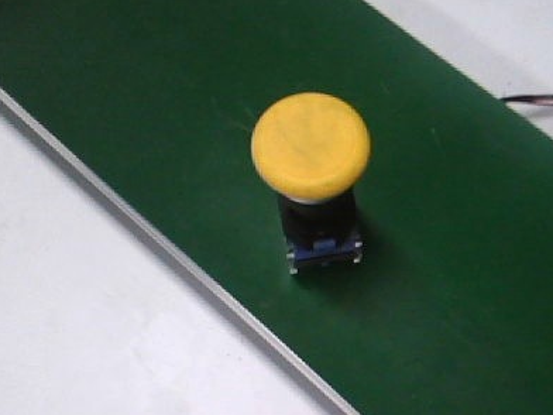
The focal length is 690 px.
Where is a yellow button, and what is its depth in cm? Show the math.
Pixel: (309, 140)
Opposite edges: (251, 147), (368, 147)
Size in pixels = 368 - 251 = 117 px
True size ≈ 3.6 cm
Depth = focal length * true size / size in pixels = 690 * 3.6 / 117 = 21.2 cm
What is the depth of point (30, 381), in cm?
33.5
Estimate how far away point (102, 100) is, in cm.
30.7
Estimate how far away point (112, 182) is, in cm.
29.4
